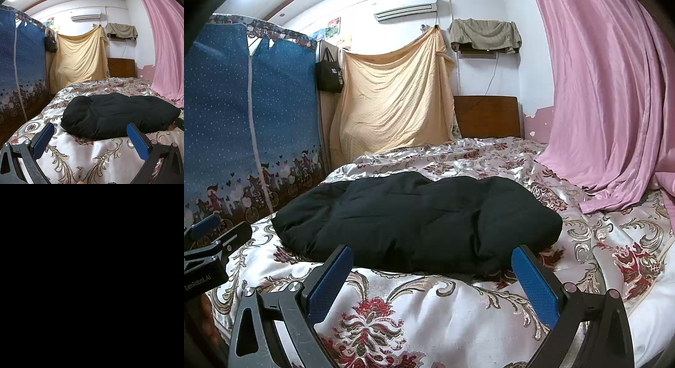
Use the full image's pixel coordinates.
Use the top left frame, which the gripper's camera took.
So is the wooden headboard at (121, 67) further from the camera than 100 centimetres, would you say? True or false?
true

Which is further off, the point at (127, 122) or the point at (140, 97)?
the point at (140, 97)

How far is the point at (132, 112) from where the picture was taken? A rough figure will do. Spell it out.
twenty-eight centimetres

Let me check the distance from the yellow sheet at (77, 59) to the wooden headboard at (121, 67). A rough figure will do. Spell it out.
one hundred six centimetres

Between the bed at (92, 159) and the yellow sheet at (77, 59), what's closest to the camera?
the bed

What distance separates the point at (20, 127) from the camera? A rough figure will do. Spell it out.
twenty-three centimetres

Determine the distance from the point at (132, 112) to the bed at (92, 159). A rough figure will do. Spell it out.
twenty-one centimetres

